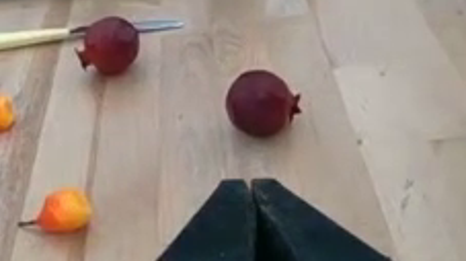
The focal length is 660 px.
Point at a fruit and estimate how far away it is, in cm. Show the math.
Pixel: (261, 99)
Opposite edges: (236, 80), (282, 126)
Apparent span = sqrt((282 - 236)^2 + (126 - 80)^2) = 65 px
True span ≈ 4.6 cm
Distance = focal length * true span / apparent span = 660 * 4.6 / 65 = 46.7 cm
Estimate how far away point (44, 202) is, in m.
0.424
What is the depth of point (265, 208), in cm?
9.2
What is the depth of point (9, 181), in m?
0.475
